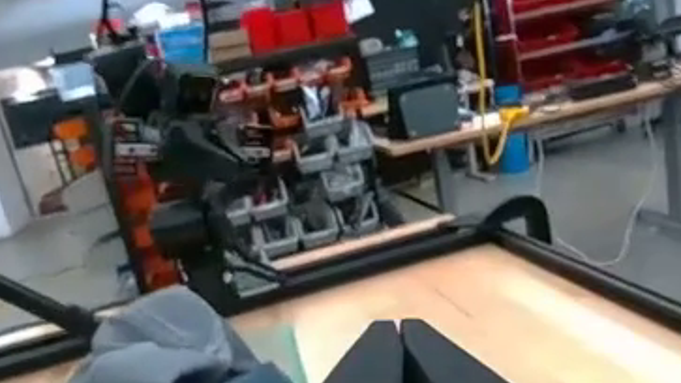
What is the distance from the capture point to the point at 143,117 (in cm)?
60.8

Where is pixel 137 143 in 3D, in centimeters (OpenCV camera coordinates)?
(-19.1, -4.4, 57.3)

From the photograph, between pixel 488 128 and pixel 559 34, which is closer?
pixel 488 128

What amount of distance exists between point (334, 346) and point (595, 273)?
10.52 inches

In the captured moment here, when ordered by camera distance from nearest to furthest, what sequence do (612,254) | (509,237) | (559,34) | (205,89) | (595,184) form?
(205,89)
(509,237)
(612,254)
(595,184)
(559,34)

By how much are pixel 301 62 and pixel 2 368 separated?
1.901 m

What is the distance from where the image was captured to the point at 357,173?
247.8 cm

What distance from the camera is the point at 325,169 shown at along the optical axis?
8.073ft

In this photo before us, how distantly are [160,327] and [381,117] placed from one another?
248.1 centimetres

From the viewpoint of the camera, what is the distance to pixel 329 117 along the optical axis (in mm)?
2425

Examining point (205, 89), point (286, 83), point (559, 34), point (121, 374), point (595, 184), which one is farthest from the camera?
point (559, 34)

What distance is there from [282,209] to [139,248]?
81.5 centimetres

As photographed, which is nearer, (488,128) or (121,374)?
(121,374)

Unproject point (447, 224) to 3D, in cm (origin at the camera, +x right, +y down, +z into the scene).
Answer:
(14.8, 4.7, 85.0)

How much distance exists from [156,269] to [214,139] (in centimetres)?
242.0

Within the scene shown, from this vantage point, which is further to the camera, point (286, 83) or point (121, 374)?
point (286, 83)

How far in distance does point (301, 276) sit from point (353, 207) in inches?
68.47

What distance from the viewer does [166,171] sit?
0.586 meters

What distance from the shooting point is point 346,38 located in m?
2.447

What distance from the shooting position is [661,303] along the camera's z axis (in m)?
0.502

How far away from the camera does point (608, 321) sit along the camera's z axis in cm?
51.8

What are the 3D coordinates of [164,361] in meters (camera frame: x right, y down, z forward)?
(-0.101, 0.097, 0.338)

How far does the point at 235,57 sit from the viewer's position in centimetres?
237.4
